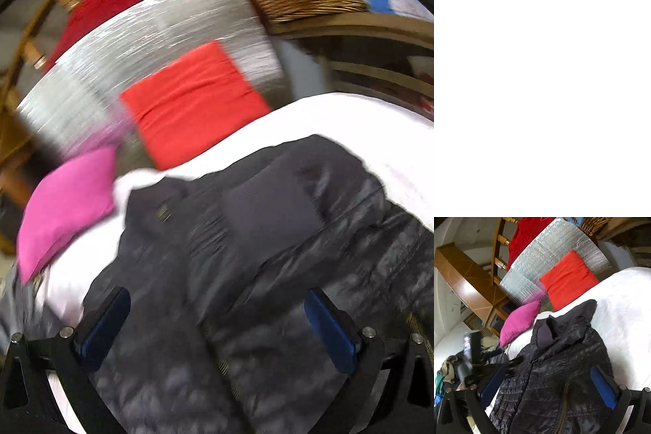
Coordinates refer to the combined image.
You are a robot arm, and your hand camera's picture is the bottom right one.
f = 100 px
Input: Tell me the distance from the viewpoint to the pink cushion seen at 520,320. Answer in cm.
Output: I'd estimate 66.2 centimetres.
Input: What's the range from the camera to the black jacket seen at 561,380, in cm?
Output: Roughly 18.4 centimetres.
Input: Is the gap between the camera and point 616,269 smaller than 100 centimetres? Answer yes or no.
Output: Yes.
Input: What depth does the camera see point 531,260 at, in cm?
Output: Its depth is about 74.4 centimetres.
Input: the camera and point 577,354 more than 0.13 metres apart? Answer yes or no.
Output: Yes.
